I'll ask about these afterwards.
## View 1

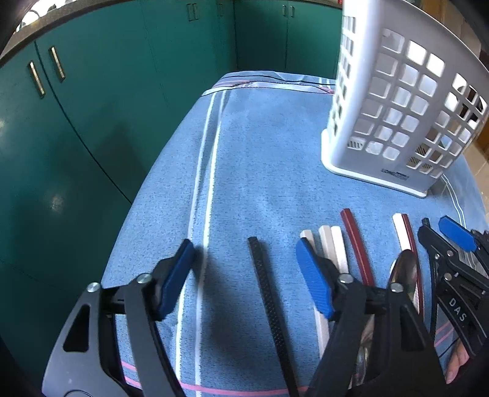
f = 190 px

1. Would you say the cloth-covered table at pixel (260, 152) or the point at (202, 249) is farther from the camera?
cloth-covered table at pixel (260, 152)
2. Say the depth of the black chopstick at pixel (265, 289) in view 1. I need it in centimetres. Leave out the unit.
10.6
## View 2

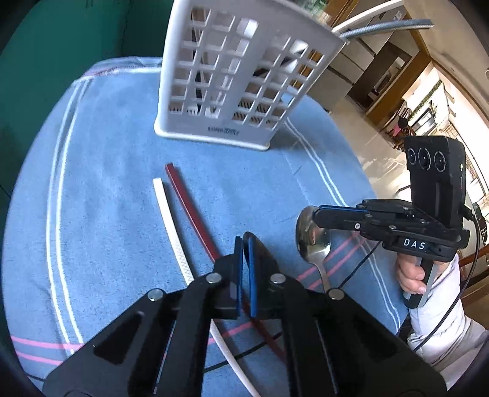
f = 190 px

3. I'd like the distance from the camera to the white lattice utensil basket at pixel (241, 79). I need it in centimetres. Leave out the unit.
13.8
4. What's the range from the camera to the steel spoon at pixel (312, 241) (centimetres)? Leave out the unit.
16.2
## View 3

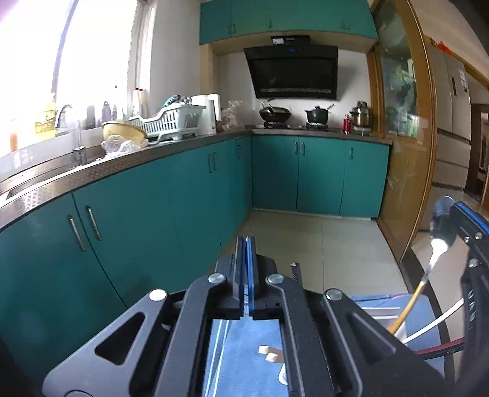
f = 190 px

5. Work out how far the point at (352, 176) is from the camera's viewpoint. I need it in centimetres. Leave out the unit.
147.9
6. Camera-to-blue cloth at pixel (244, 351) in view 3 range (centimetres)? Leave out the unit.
25.2
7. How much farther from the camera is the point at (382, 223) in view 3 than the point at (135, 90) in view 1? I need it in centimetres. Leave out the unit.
93.1
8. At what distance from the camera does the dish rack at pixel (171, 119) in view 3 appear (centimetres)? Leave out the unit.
82.7
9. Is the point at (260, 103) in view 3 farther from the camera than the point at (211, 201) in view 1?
yes
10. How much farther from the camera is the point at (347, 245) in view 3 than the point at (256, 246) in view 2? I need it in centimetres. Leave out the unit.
116.2
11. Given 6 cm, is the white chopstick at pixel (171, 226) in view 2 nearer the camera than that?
no
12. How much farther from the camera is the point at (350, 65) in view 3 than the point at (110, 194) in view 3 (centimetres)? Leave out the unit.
106.9
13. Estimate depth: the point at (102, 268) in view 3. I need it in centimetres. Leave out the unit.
40.0
